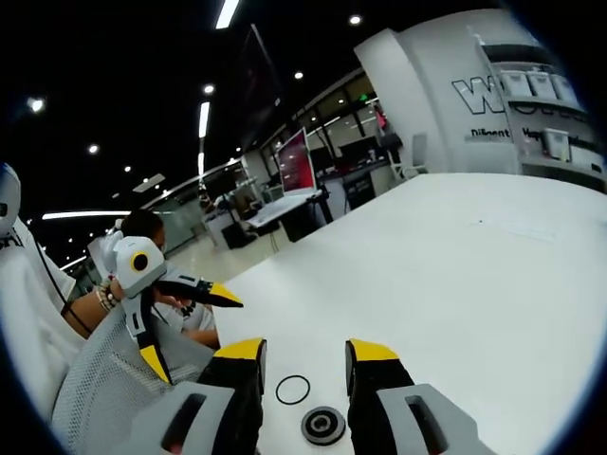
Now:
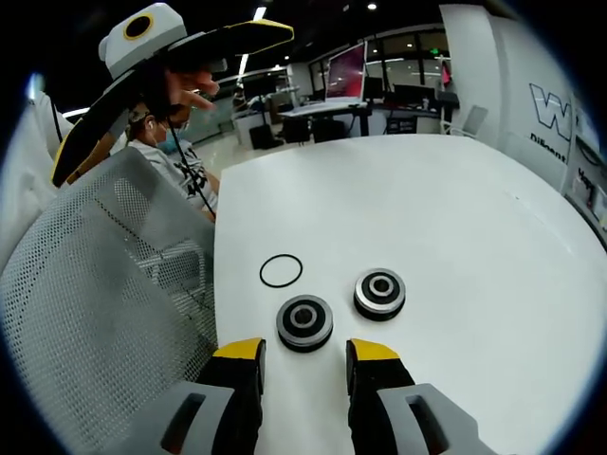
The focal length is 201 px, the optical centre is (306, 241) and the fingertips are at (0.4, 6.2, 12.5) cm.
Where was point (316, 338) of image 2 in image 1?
[333, 435]
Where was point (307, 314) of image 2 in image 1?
[323, 421]
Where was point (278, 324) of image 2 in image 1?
[303, 431]
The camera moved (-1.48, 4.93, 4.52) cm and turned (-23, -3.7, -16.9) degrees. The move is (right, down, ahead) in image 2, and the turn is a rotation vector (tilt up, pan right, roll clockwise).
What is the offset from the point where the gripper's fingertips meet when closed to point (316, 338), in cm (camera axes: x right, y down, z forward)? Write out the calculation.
Match in image 1: (333, 435)
Lens distortion: too large to triangulate
Depth by eye ~ 12.6 cm
Right of the camera ~ 0.7 cm
Down from the camera ~ 6.6 cm
From the fingertips = (right, down, depth) - fingertips = (0.7, 6.6, 12.6) - (0.4, 6.2, 12.5) = (0.3, 0.4, 0.1) cm
If I closed now, would that point be between the fingertips? yes
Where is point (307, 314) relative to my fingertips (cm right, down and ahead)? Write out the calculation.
Match in image 1: (323, 421)
Lens distortion: too large to triangulate
Depth by eye ~ 14.0 cm
Right of the camera ~ 0.1 cm
Down from the camera ~ 5.3 cm
From the fingertips = (right, down, depth) - fingertips = (0.1, 5.3, 14.0) - (0.4, 6.2, 12.5) = (-0.3, -0.9, 1.5) cm
If I closed now, would that point be between the fingertips? maybe
